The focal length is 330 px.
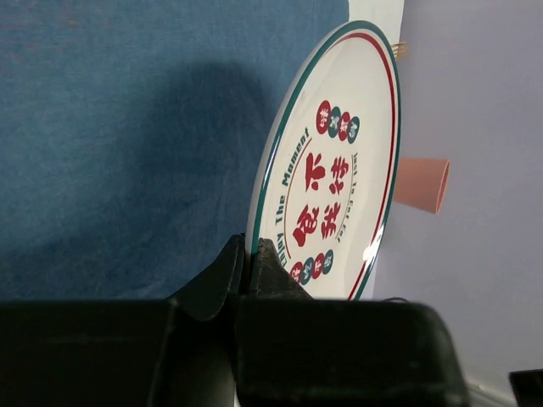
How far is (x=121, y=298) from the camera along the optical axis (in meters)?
0.21

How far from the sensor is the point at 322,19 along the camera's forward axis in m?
0.35

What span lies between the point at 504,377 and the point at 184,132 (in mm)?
845

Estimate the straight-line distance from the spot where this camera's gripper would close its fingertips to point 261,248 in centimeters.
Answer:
2.3

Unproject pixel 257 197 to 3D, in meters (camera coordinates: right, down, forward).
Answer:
(-0.003, -0.004, 0.132)

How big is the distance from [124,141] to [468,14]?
64.5 centimetres

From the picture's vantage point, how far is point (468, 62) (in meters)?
0.59

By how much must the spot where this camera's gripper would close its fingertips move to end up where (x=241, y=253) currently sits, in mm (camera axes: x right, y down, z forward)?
(-3, 0, -28)

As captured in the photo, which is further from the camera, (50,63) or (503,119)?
(503,119)

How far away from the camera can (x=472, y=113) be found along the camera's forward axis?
2.014 ft

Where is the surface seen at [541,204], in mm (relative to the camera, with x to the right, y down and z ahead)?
(510, -4, 607)

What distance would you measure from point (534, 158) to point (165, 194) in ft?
2.18

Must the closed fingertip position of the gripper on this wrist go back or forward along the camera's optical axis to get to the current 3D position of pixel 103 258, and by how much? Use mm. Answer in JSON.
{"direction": "forward", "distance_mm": 40}

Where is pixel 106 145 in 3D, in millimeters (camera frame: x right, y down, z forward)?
(-85, -33, 178)

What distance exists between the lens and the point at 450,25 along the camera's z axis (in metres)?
0.58

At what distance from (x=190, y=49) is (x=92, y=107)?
7.8 centimetres

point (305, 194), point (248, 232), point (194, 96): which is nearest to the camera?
point (248, 232)

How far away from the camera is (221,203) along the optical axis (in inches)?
10.65

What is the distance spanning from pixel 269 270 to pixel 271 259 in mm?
12

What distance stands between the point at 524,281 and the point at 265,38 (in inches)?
28.29

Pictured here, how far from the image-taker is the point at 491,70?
0.58 m

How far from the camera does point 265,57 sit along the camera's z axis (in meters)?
0.28

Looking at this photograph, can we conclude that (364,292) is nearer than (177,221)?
No

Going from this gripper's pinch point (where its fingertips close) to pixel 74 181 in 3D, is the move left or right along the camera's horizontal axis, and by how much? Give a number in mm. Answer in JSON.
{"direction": "left", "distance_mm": 91}

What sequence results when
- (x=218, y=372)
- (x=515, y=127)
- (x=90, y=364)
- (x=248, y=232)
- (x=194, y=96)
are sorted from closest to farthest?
(x=90, y=364) → (x=218, y=372) → (x=248, y=232) → (x=194, y=96) → (x=515, y=127)

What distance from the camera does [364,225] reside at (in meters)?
0.27

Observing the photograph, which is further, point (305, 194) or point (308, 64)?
point (305, 194)
